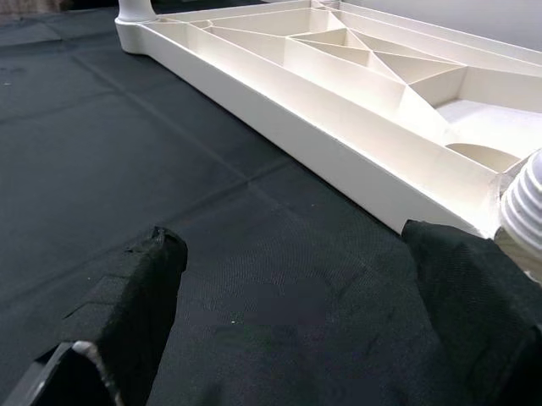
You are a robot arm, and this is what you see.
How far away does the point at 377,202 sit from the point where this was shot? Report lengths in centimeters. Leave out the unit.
20.1
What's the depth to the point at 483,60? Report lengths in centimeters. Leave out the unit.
38.2
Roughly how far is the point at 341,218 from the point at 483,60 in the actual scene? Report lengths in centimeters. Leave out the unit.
31.4
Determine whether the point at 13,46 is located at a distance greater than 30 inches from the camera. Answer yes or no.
No
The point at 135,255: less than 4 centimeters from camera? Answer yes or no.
No
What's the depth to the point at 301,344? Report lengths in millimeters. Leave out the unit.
144
